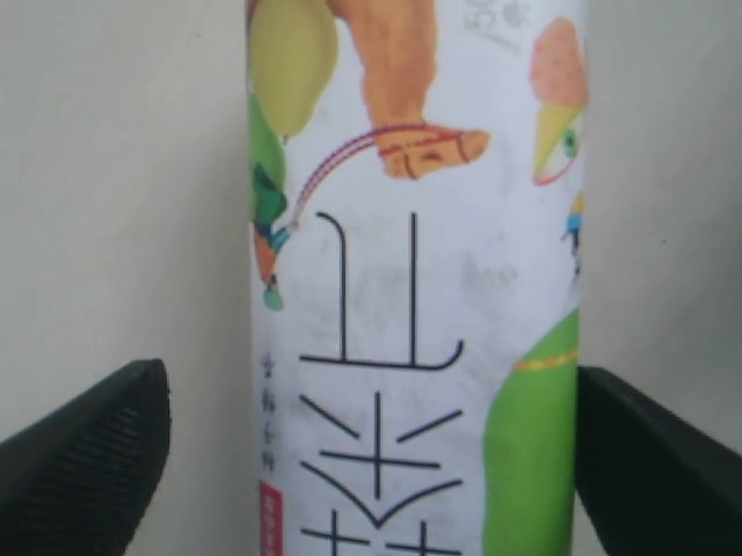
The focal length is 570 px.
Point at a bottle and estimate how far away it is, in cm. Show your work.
Location: (417, 291)
Edges: (252, 278), (579, 278)
Apparent size = 579 − 252 = 327 px
Actual size ≈ 5.7 cm
Distance from the camera = focal length × actual size / apparent size = 570 × 5.7 / 327 = 9.9 cm
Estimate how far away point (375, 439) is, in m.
0.10
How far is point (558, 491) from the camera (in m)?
0.10
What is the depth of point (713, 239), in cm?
14.1
